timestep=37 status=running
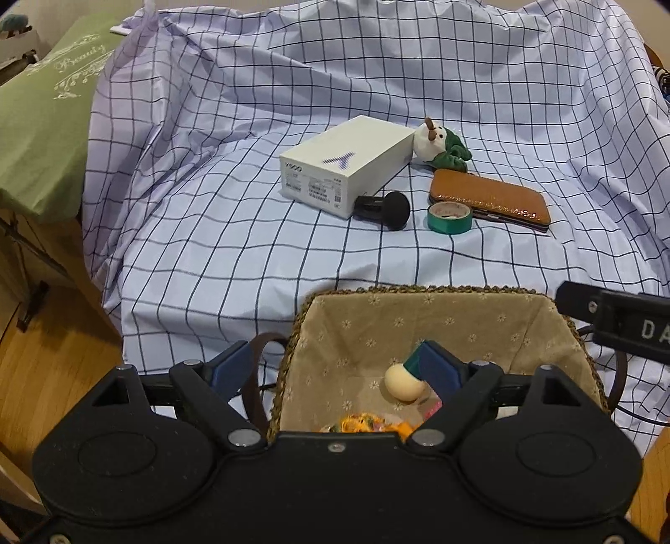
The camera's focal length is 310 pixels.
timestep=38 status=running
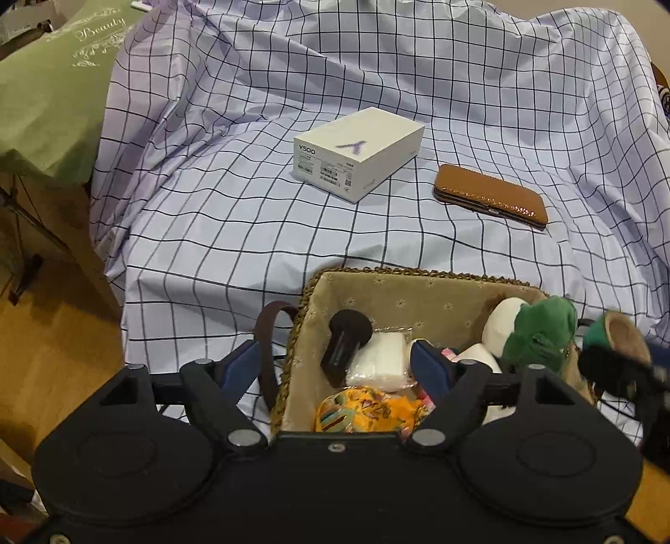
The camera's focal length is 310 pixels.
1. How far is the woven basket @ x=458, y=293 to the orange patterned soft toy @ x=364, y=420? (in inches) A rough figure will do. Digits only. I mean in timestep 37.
5
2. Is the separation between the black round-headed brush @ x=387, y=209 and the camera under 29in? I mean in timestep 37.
Yes.
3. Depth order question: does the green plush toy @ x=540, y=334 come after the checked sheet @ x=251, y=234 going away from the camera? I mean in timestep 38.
No.
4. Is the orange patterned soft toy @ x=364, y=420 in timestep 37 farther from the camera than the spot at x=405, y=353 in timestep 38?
No.
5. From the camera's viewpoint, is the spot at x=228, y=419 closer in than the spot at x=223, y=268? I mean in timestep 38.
Yes.
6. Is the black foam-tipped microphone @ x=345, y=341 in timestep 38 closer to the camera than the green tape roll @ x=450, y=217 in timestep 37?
Yes.
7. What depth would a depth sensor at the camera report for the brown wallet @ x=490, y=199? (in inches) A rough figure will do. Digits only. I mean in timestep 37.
13
